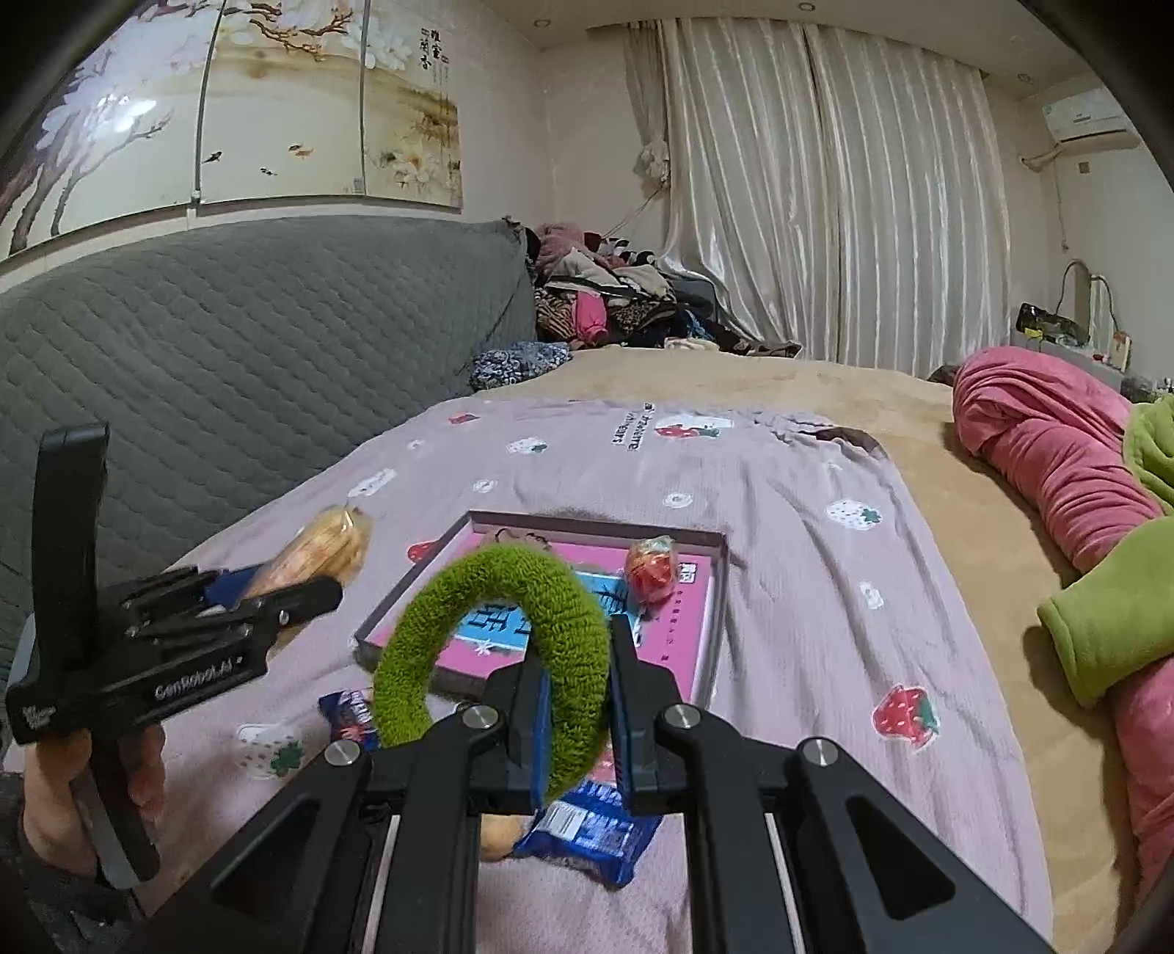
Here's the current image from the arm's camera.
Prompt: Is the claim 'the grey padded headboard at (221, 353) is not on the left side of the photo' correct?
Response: No.

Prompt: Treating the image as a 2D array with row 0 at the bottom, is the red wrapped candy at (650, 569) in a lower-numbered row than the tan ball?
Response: No.

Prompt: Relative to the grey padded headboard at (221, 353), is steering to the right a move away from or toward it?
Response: Away from.

